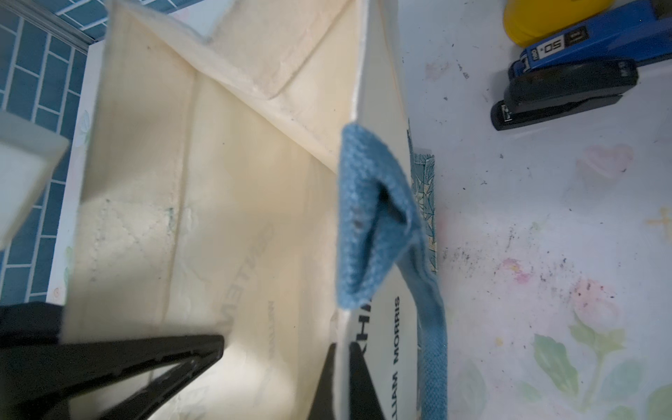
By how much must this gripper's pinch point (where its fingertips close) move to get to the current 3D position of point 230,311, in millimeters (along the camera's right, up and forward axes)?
(-71, -7, 58)

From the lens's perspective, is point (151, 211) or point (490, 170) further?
point (490, 170)

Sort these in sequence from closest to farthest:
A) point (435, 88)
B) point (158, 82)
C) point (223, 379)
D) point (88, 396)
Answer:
point (88, 396), point (158, 82), point (223, 379), point (435, 88)

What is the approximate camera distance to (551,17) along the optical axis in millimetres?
222

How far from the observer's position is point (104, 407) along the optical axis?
0.329 ft

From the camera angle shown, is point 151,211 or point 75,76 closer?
point 151,211

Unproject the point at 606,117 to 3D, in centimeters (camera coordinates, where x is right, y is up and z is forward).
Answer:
(26.7, 9.2, 23.3)

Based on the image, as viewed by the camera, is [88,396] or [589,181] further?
[589,181]

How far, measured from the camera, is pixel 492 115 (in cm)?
26.4

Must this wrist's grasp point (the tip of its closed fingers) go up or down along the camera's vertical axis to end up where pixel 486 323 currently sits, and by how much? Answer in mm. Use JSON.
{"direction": "down", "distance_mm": 55}

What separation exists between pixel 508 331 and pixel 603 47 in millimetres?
259

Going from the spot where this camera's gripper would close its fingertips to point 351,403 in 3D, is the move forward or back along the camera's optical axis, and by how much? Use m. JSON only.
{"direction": "back", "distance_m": 0.029}

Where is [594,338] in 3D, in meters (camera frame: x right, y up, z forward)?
(0.241, -0.107, 0.220)

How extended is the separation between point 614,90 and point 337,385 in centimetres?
32.2

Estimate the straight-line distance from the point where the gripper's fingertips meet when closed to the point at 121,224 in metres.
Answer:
0.118

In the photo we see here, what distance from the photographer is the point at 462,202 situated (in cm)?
26.8

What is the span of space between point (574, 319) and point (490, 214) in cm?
11.6

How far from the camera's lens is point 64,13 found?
54.7 centimetres

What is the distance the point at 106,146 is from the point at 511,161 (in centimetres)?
33.3

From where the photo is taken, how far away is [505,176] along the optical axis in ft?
0.842

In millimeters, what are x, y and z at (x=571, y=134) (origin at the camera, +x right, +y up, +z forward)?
(239, 78, 241)

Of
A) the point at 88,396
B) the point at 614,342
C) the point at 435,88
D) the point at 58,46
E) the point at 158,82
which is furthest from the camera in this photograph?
the point at 58,46

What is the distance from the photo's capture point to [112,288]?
105 mm

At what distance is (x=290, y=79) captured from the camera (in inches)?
4.91

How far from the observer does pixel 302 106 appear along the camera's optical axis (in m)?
0.141

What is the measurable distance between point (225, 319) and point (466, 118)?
1.007ft

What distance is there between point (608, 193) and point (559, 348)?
0.147m
